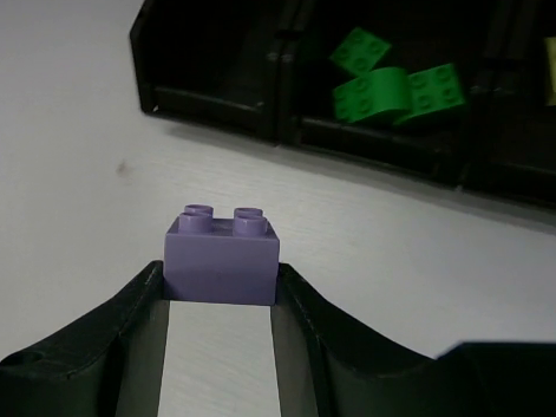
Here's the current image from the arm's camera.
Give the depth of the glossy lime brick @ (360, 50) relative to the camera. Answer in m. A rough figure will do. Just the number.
0.33

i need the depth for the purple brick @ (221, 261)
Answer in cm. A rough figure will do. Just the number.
13

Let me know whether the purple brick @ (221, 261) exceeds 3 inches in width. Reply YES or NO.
NO.

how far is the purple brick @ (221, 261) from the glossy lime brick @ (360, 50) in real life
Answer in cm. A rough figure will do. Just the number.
26

